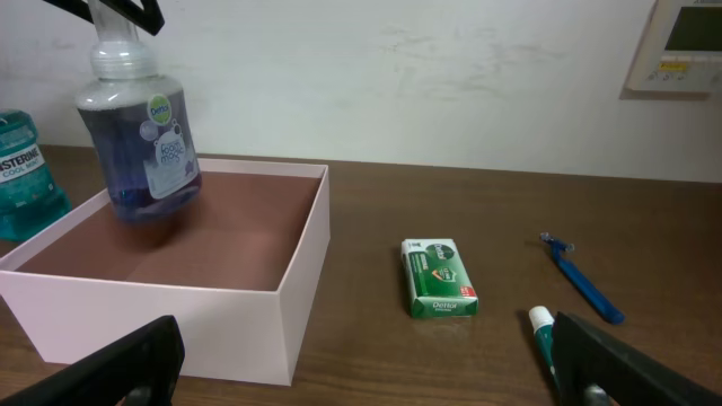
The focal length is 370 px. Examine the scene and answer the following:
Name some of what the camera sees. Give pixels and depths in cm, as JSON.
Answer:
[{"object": "blue soap bottle", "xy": [142, 147], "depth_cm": 26.5}]

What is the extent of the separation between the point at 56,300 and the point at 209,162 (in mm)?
190

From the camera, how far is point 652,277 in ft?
1.24

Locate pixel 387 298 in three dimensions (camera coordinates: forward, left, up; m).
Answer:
(0.346, -0.028, -0.091)

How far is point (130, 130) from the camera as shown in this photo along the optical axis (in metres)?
0.26

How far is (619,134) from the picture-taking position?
0.57 metres

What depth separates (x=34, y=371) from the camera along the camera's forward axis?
0.886 feet

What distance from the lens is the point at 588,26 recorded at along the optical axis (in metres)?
0.50

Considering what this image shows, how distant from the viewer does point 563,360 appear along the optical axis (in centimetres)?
8.1

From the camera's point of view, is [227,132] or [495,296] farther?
[227,132]

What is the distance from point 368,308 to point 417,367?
71 mm

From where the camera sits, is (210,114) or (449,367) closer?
(449,367)

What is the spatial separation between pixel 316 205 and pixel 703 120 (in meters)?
0.61

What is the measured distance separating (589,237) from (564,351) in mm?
433

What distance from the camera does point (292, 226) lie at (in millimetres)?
423

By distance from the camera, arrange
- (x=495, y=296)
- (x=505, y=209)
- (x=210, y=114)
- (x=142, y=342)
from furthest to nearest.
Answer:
(x=210, y=114), (x=505, y=209), (x=495, y=296), (x=142, y=342)

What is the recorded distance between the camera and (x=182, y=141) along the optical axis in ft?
0.95

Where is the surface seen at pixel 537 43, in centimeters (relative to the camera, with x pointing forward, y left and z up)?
(51.8, -25.6, 22.6)
